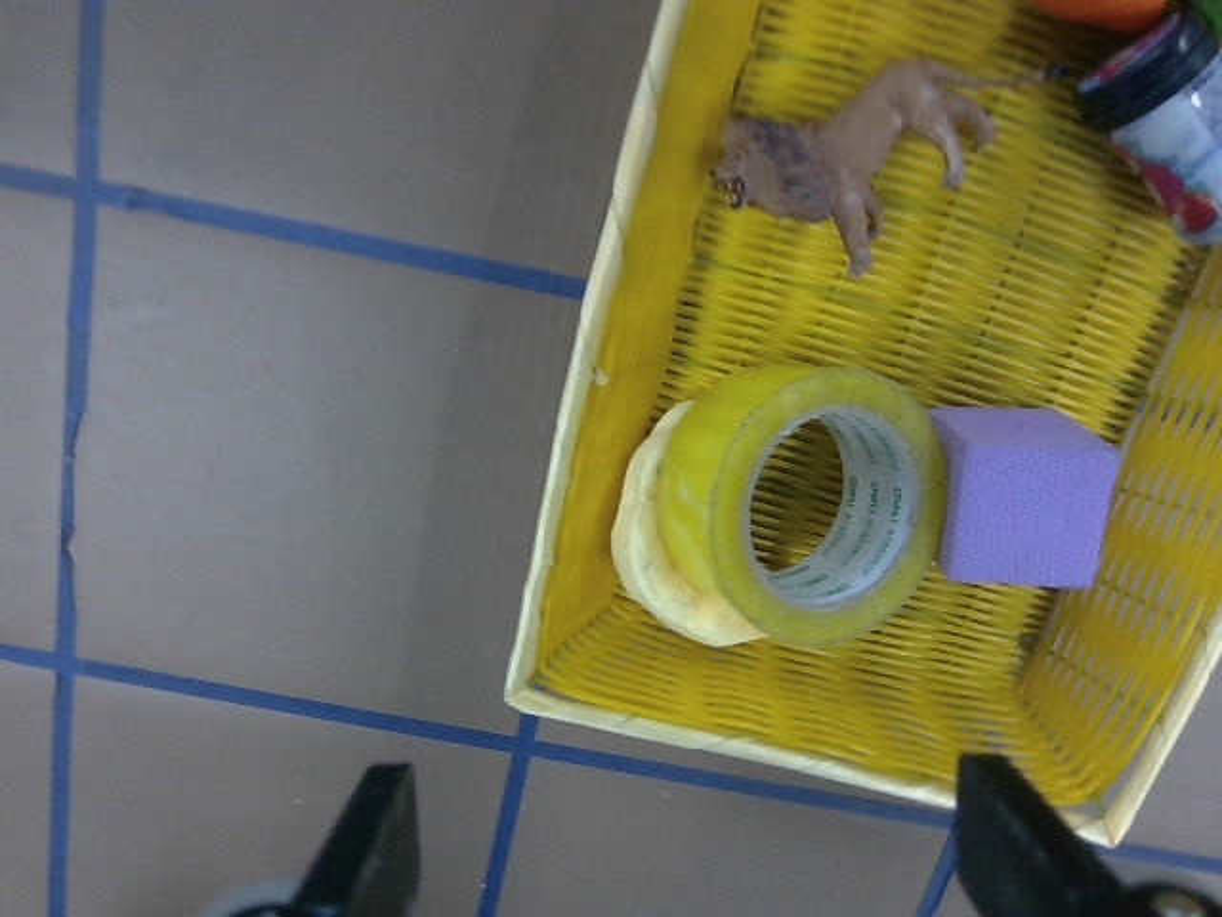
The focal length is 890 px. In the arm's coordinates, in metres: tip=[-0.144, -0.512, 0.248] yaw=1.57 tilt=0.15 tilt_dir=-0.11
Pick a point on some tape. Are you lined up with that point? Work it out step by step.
Tape: pixel (863, 572)
Where the gripper would land: (654, 474)
Gap right in the picture ≈ 0.086 m
Gap up in the picture ≈ -0.040 m
Picture right, in the arm's axes = (cos(yaw), sin(yaw)) = (cos(1.57), sin(1.57)) = (0.001, 1.000)
Picture up, in the arm's axes = (-sin(yaw), cos(yaw)) = (-1.000, 0.001)
Move = gap right × picture right + gap up × picture up = 0.086 × (0.001, 1.000) + (-0.040) × (-1.000, 0.001) = (0.040, 0.086) m
Goal = tip + move = (-0.144, -0.512) + (0.040, 0.086) = (-0.104, -0.426) m
Length of the move = √(0.040² + 0.086²) = 0.095 m
Lined up (within 0.02 m)? 0.095 ≥ 0.02, so no
